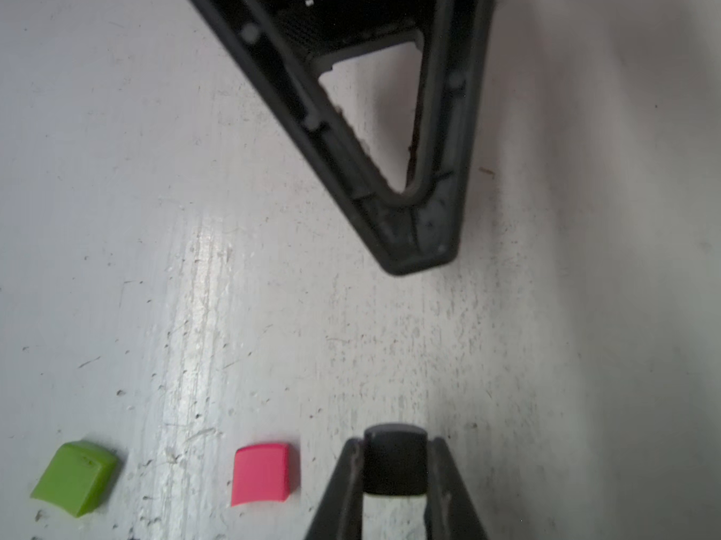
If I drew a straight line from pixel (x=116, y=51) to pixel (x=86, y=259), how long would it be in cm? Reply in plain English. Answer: Pixel (x=86, y=259) lies at a distance from pixel (x=116, y=51) of about 10.6 cm.
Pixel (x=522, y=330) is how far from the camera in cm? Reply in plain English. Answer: The z-distance from the camera to pixel (x=522, y=330) is 14.9 cm.
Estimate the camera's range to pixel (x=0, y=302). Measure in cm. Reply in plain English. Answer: The depth of pixel (x=0, y=302) is 16.4 cm.
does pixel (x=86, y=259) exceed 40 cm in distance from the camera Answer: no
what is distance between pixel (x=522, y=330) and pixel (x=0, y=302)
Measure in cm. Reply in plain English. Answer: The straight-line distance between pixel (x=522, y=330) and pixel (x=0, y=302) is 21.7 cm.
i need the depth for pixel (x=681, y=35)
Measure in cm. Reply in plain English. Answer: Pixel (x=681, y=35) appears at a camera distance of 18.4 cm.
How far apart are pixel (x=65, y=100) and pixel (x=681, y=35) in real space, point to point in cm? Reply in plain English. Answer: Straight-line distance, pixel (x=65, y=100) to pixel (x=681, y=35): 33.1 cm.
